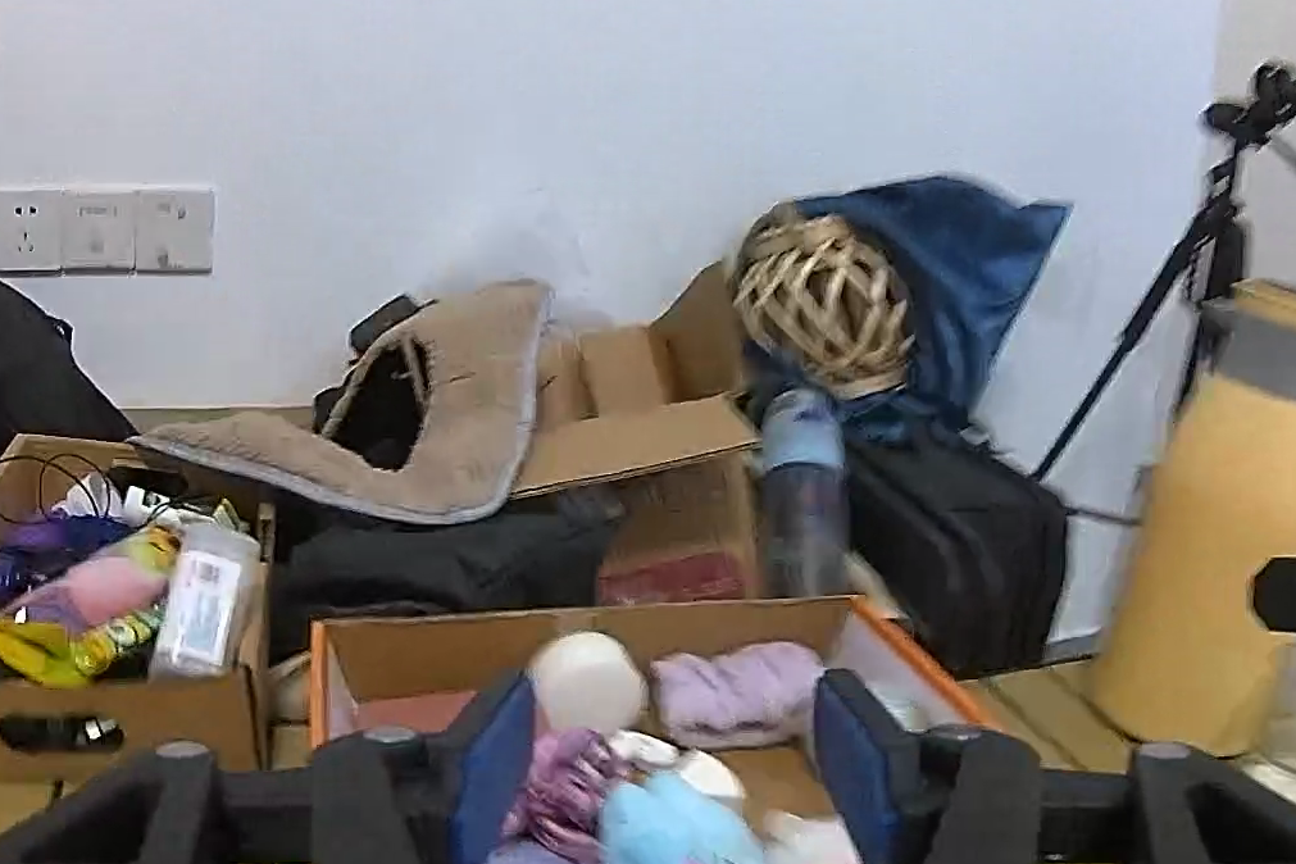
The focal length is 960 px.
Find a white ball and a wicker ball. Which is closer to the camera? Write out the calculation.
White ball: pixel (585, 674), depth ≈ 51.5 cm
Wicker ball: pixel (819, 298), depth ≈ 99.7 cm
Compare the depths: 51.5 < 99.7
Closer to the camera: white ball
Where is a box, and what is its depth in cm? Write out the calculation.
Location: (691, 535)
Opposite edges: (533, 438), (754, 432)
Apparent size = √((754 − 533)² + (438 − 432)²) = 221 px
Actual size ≈ 16.4 cm
Depth = focal length × actual size ÷ apparent size = 960 × 16.4 ÷ 221 = 71.2 cm
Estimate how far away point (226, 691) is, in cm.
43.0
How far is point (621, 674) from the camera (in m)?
0.523
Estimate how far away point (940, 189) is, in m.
1.009
